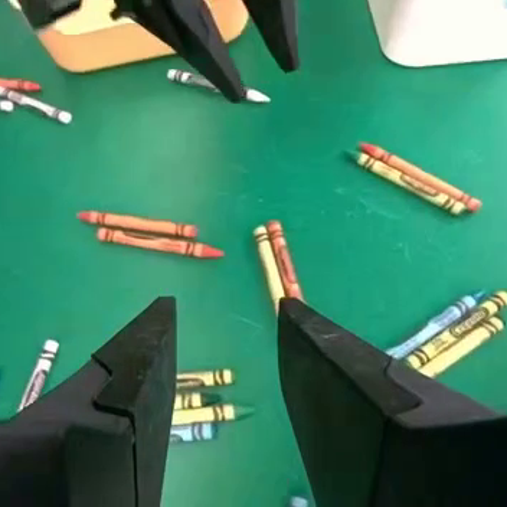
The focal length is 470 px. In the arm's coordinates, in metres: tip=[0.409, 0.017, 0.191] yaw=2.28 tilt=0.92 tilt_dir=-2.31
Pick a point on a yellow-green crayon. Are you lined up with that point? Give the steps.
Yellow-green crayon: at (212, 378)
Spot straight below the gripper: (261, 443)
Gap right in the image ≈ -0.026 m
Gap up in the image ≈ 0.036 m
Image right, in the arm's axes = (cos(yaw), sin(yaw)) = (cos(2.28), sin(2.28)) = (-0.651, 0.759)
Image up, in the arm's axes = (-sin(yaw), cos(yaw)) = (-0.759, -0.651)
Move = gap right × image right + gap up × image up = -0.026 × (-0.651, 0.759) + 0.036 × (-0.759, -0.651) = (-0.010, -0.043) m
Goal = tip + move = (0.409, 0.017) + (-0.010, -0.043) = (0.399, -0.026) m
Length of the move = √((-0.010)² + (-0.043)²) = 0.044 m
Lined up (within 0.02 m)? 0.044 ≥ 0.02, so no
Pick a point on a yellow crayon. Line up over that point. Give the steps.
Yellow crayon: at (490, 327)
Spot straight below the gripper: (261, 443)
Gap right in the image ≈ 0.140 m
Gap up in the image ≈ 0.059 m
Image right, in the arm's axes = (cos(yaw), sin(yaw)) = (cos(2.28), sin(2.28)) = (-0.651, 0.759)
Image up, in the arm's axes = (-sin(yaw), cos(yaw)) = (-0.759, -0.651)
Move = gap right × image right + gap up × image up = 0.140 × (-0.651, 0.759) + 0.059 × (-0.759, -0.651) = (-0.136, 0.068) m
Goal = tip + move = (0.409, 0.017) + (-0.136, 0.068) = (0.273, 0.085) m
Length of the move = √((-0.136)² + 0.068²) = 0.152 m
Lined up before moving (within 0.02 m)? 0.152 ≥ 0.02, so no
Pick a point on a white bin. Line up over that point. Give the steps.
White bin: at (442, 25)
Spot straight below the gripper: (261, 443)
Gap right in the image ≈ 0.157 m
Gap up in the image ≈ 0.276 m
Image right, in the arm's axes = (cos(yaw), sin(yaw)) = (cos(2.28), sin(2.28)) = (-0.651, 0.759)
Image up, in the arm's axes = (-sin(yaw), cos(yaw)) = (-0.759, -0.651)
Move = gap right × image right + gap up × image up = 0.157 × (-0.651, 0.759) + 0.276 × (-0.759, -0.651) = (-0.312, -0.061) m
Goal = tip + move = (0.409, 0.017) + (-0.312, -0.061) = (0.097, -0.044) m
Length of the move = √((-0.312)² + (-0.061)²) = 0.318 m
Lined up before moving (within 0.02 m)? 0.318 ≥ 0.02, so no
